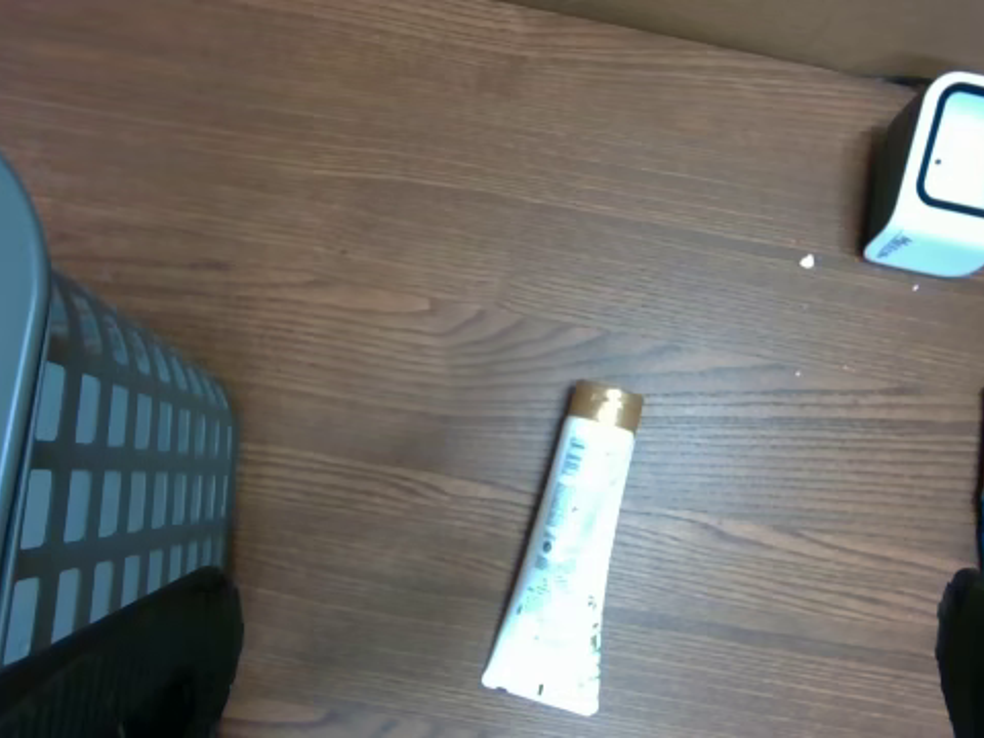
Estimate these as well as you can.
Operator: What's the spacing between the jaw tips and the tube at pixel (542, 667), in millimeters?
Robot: 374 mm.
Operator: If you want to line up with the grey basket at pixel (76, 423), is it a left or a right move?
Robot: Left.
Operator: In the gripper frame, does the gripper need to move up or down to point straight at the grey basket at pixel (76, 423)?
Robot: Down.
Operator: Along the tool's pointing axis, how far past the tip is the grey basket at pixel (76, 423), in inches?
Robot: 5.4 in.
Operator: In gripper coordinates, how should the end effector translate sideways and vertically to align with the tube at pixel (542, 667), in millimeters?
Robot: Left by 24 mm and down by 292 mm.
